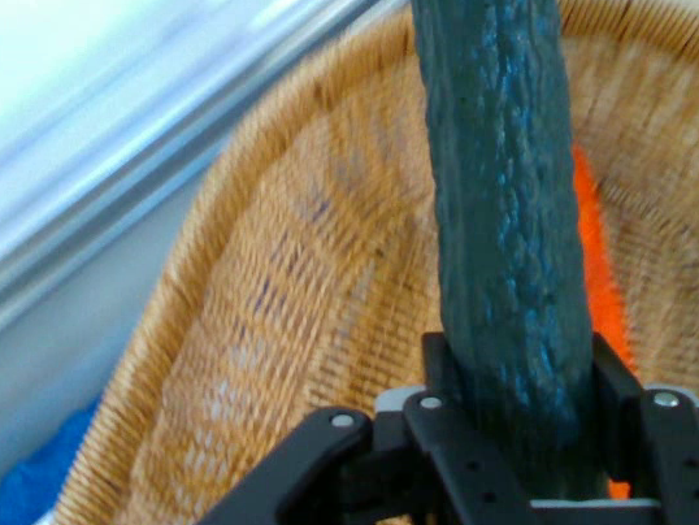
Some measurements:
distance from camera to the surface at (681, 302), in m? around 0.325 meters
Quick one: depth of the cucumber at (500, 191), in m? around 0.149 meters
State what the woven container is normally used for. A woven basket is normally used for holding or carrying things such as food or household items.
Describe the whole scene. A black gripper holds a long, dark green cucumber above a tan woven basket. Something bright orange shows behind the cucumber. To the left are pale, shiny surfaces and a patch of blue in the lower corner.
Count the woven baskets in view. There is one woven basket in view.
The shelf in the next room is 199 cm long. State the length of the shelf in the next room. The shelf in the next room is 199 cm long.
